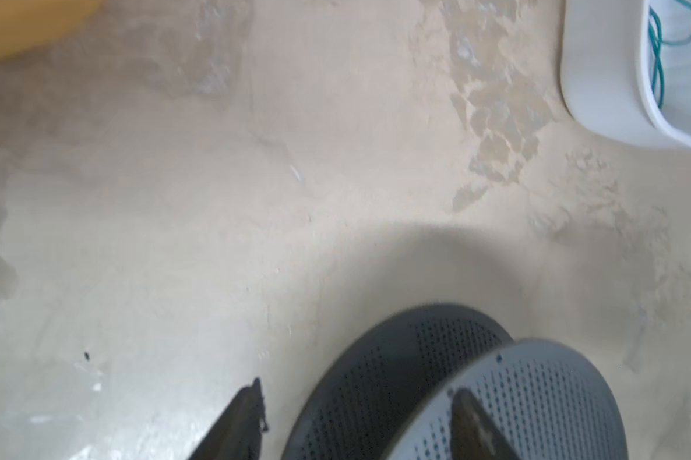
I want to add a text label beside the grey perforated spool at (x=543, y=393) on its side away from the gripper. Should it go to the right or left of the grey perforated spool at (x=543, y=393)?
A) right
B) left
A)
Knock the grey perforated spool at (x=543, y=393) into the black perforated spool at (x=388, y=371): which way does the black perforated spool at (x=388, y=371) go on camera, right or left?
A) left
B) right
A)
Is the strip of image to the left of the yellow bin at (x=0, y=22) narrower than the strip to its right?
A) no
B) yes
B)
Suppose the image were accidentally flipped left-to-right. On which side of centre would the yellow bin at (x=0, y=22) then be, right or left?
A) left
B) right
B)
